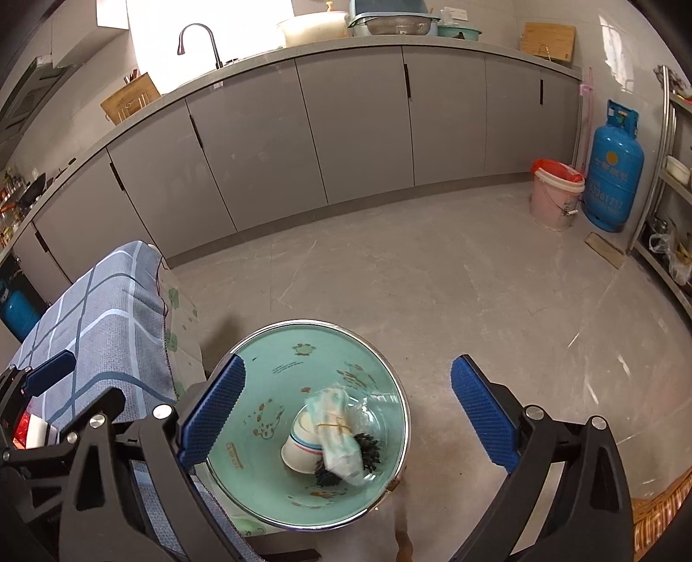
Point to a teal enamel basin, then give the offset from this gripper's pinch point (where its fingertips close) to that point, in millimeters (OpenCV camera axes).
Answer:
(277, 359), offset (-90, 59, 196)

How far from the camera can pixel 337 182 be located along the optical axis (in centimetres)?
106.9

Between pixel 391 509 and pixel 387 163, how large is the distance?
1.182 meters

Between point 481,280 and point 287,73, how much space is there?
0.994m

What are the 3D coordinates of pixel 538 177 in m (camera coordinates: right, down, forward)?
(0.809, -0.452, 0.843)

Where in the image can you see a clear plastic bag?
(337, 432)

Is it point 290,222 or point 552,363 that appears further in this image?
point 290,222

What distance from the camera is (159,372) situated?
0.247 m

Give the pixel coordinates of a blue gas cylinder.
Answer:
(614,169)

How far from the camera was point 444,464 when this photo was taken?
46.1cm

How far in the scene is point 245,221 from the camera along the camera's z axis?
3.596 ft

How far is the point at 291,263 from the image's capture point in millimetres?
1029

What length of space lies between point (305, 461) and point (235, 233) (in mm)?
1044

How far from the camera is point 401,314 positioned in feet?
2.582

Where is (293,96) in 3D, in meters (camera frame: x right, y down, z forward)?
(-0.194, -0.681, 0.779)

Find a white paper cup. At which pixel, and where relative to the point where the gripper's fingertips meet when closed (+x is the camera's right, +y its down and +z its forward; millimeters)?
[303, 445], offset (-61, 186, 188)

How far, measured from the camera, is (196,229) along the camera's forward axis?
1053 mm

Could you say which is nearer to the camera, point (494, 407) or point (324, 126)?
point (494, 407)

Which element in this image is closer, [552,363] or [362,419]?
[362,419]

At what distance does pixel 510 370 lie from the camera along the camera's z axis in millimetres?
588

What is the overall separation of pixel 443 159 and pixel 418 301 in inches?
28.30

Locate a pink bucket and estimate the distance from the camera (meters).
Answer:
(558, 195), 0.805 meters
